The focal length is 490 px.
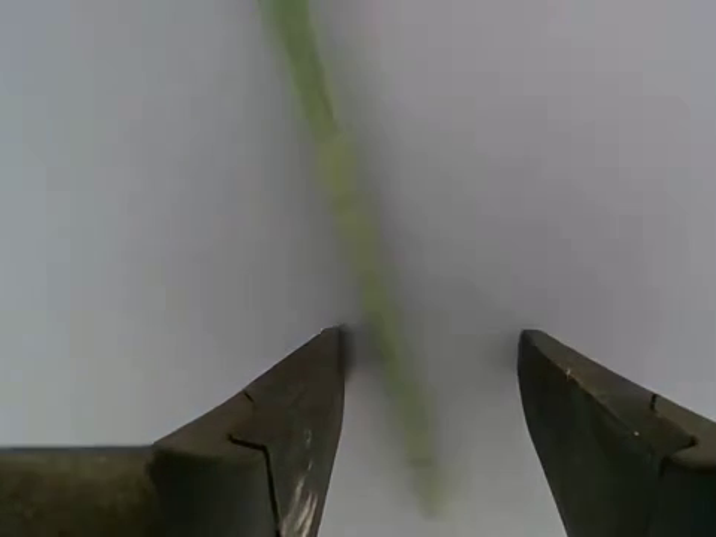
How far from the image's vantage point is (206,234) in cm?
11.1

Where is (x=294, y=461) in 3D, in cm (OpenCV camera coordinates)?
(-0.9, 2.8, 7.0)

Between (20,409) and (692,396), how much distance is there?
0.163m

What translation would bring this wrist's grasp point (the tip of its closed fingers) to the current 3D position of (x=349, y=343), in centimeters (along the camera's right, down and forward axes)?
(-1.9, -0.1, 0.6)

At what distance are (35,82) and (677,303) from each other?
0.154 meters

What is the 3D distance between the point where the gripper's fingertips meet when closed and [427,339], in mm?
6

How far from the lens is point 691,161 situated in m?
0.107

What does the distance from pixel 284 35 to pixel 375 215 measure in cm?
4.3

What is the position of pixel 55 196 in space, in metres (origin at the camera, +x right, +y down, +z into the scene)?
(-0.066, -0.016, 0.110)

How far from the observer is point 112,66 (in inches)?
4.16

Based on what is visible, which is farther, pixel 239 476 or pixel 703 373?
pixel 703 373

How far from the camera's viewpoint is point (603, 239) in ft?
0.360

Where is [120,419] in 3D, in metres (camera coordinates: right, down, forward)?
(-0.056, 0.036, 0.118)

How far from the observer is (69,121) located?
0.108m

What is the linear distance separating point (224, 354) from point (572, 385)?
0.076 meters

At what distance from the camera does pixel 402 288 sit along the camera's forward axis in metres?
0.112

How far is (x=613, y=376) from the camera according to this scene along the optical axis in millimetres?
79

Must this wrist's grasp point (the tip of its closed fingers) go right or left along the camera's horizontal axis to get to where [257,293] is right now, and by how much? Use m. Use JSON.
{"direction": "left", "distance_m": 0.040}

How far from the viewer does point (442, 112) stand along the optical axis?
10.6cm

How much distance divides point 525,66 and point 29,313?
0.125 meters

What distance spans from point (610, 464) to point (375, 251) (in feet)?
0.207

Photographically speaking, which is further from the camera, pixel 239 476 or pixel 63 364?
pixel 63 364

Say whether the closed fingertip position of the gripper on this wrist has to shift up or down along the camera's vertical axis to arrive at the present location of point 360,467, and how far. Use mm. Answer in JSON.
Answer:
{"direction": "down", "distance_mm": 30}

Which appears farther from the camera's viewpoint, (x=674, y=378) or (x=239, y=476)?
(x=674, y=378)

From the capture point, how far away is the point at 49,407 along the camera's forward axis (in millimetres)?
118
